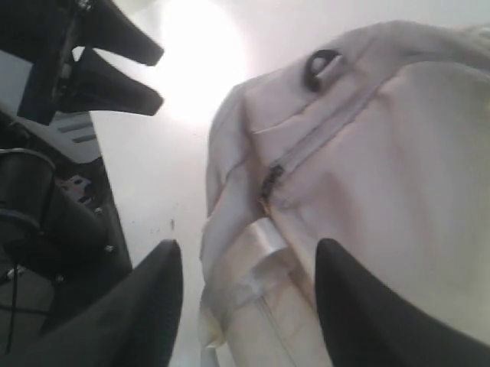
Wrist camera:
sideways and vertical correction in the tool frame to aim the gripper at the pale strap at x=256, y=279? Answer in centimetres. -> 1.0 centimetres right and 11.8 centimetres down
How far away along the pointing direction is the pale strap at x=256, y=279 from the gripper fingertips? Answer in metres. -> 0.153 metres
